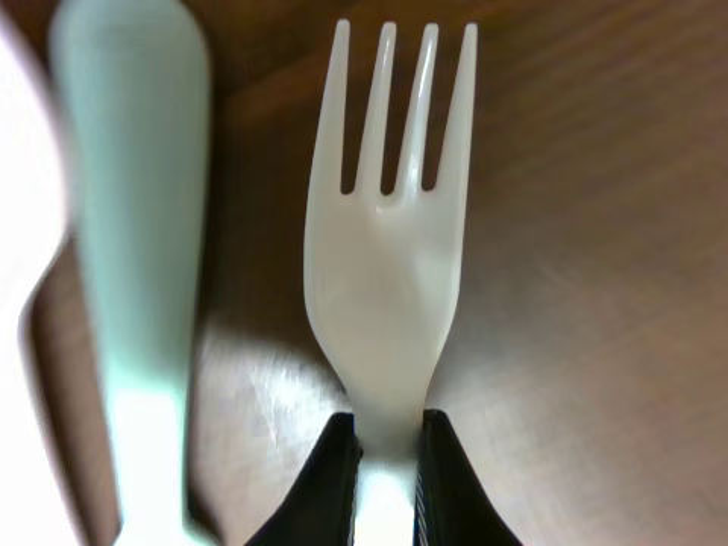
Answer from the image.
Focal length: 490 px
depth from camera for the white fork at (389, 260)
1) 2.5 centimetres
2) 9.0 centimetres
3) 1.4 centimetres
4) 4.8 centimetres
2)
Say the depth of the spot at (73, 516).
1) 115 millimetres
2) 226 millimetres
1)
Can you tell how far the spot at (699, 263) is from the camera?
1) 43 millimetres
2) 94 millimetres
2)
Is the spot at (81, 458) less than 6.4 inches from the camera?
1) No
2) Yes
2)
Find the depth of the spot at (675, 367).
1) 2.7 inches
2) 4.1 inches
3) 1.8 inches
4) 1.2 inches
2)
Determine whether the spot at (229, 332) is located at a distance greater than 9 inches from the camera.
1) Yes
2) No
2)
